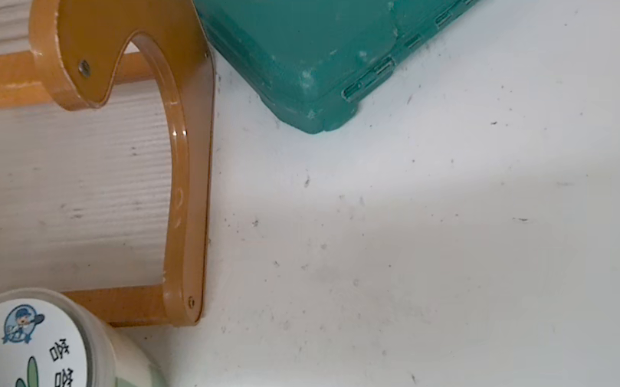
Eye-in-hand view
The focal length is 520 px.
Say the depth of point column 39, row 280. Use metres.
0.318
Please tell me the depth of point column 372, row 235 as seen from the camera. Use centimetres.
31.1
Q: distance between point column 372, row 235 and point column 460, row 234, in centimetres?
5.0
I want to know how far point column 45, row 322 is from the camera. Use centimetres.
21.1
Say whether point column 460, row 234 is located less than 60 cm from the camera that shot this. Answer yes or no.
yes
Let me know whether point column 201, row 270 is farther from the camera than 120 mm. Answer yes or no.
yes
